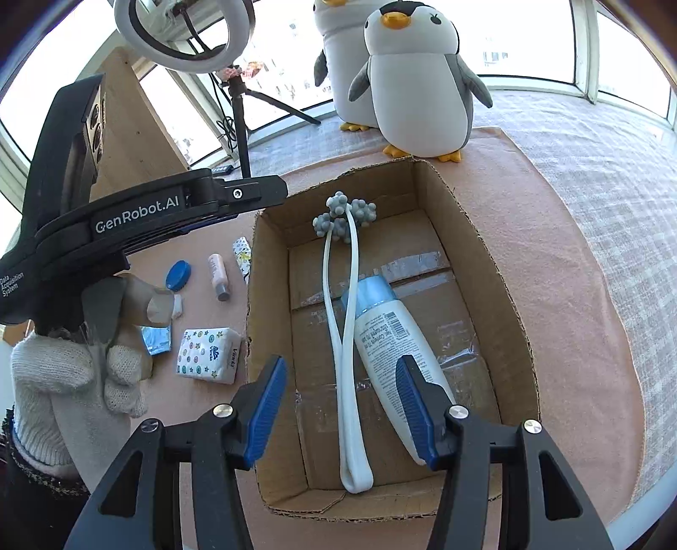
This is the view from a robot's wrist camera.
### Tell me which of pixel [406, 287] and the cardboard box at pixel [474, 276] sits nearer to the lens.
cardboard box at pixel [474, 276]

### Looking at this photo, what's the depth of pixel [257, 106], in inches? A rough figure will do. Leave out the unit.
17

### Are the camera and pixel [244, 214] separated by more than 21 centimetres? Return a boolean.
true

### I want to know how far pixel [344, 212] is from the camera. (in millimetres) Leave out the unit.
227

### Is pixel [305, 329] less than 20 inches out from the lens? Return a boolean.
true

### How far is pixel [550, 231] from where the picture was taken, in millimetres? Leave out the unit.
198

